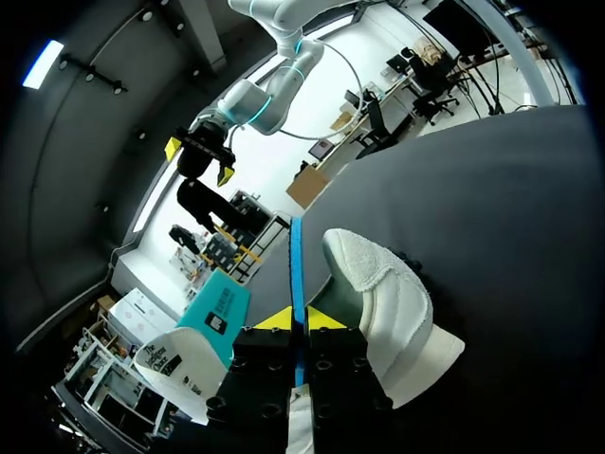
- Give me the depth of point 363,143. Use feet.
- 8.0 ft.
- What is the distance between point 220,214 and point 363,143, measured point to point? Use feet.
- 6.6 ft.
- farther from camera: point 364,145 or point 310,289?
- Point 364,145.
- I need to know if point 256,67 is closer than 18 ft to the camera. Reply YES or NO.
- YES.
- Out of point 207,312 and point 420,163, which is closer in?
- Point 420,163.
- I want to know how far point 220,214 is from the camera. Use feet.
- 7.0 ft.
